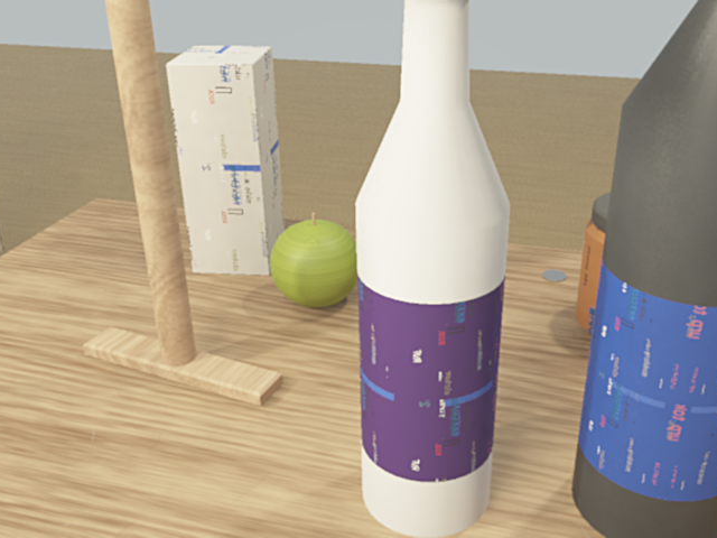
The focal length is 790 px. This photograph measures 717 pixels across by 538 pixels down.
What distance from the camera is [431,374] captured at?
1.283 feet

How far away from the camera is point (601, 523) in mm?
437

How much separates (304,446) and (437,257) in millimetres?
206

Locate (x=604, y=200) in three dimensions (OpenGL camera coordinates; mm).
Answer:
(190, 53, -605)

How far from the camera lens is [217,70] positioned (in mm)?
649

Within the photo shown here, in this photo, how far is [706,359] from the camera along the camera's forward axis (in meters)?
0.37

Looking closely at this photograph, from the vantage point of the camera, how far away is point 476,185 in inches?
14.19

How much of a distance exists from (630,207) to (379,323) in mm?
131

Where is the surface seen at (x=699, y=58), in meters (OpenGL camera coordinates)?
(0.143, 0.088, -0.329)

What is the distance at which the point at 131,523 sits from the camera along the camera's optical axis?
0.46 m

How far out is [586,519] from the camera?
44.8cm

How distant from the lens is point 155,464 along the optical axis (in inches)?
19.73

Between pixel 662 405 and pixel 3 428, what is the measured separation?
420mm

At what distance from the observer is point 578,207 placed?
111.70 inches

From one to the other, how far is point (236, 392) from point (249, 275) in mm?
196

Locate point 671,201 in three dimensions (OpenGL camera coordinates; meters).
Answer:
(0.137, 0.030, -0.342)
